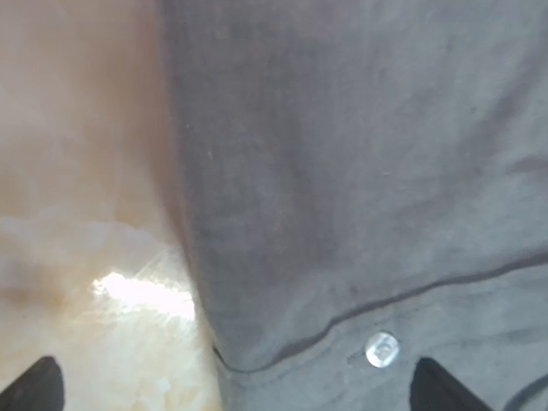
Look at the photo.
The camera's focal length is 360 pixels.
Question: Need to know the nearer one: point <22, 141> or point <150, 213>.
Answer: Looks like point <22, 141>.

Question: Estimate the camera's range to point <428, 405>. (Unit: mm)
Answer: Depth: 94 millimeters.

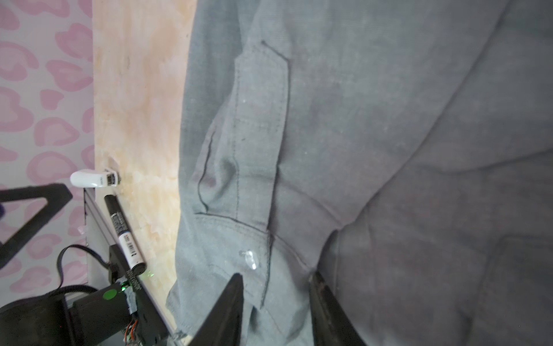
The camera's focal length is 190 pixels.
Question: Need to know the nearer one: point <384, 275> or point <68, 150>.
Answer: Looks like point <384, 275>.

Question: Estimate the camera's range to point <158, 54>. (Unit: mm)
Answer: Depth: 206 millimeters.

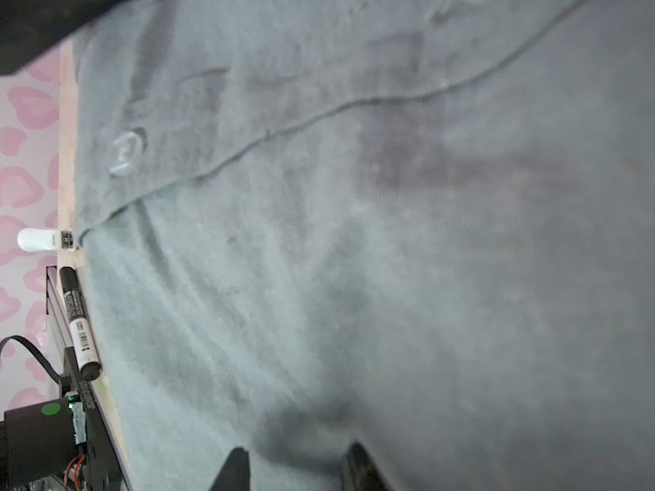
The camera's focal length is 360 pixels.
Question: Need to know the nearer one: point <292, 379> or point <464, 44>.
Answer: Looks like point <464, 44>.

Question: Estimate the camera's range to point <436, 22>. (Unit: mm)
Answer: Depth: 64 millimeters.

